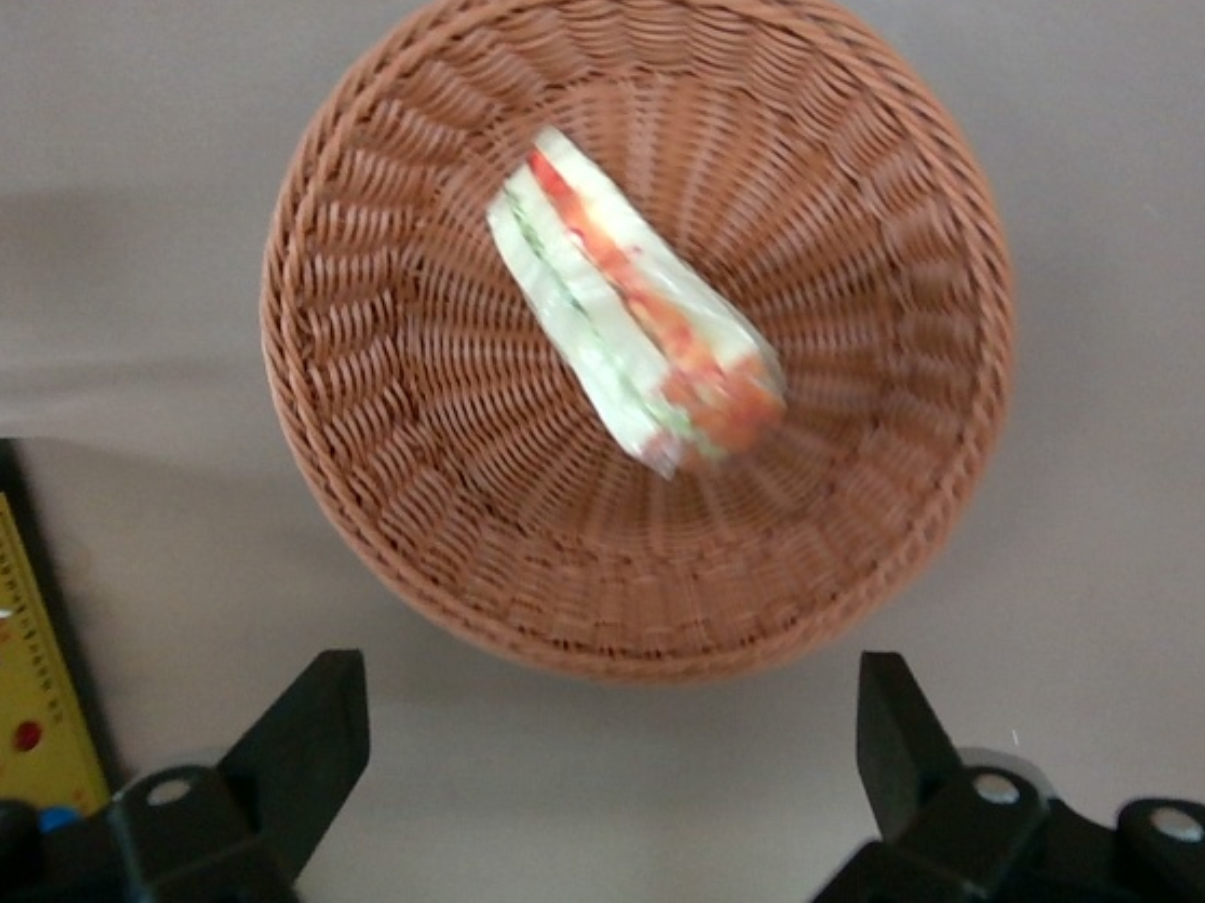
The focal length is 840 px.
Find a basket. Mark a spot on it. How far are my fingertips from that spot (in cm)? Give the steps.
Where the fingertips would meet: pixel (619, 664), depth ~ 16.3 cm
Basket: pixel (417, 493), depth ~ 37.6 cm
Ahead = object depth - fingertip depth = 37.6 - 16.3 = 21.3 cm
Right of the fingertips ~ -10.7 cm
Down from the fingertips ~ -0.8 cm
Total distance = sqrt(ahead**2 + right**2 + down**2) = sqrt(21.3**2 + (-10.7)**2 + (-0.8)**2) = 23.8 cm
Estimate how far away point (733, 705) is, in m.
0.44
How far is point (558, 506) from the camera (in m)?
0.39
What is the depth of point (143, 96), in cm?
35.4
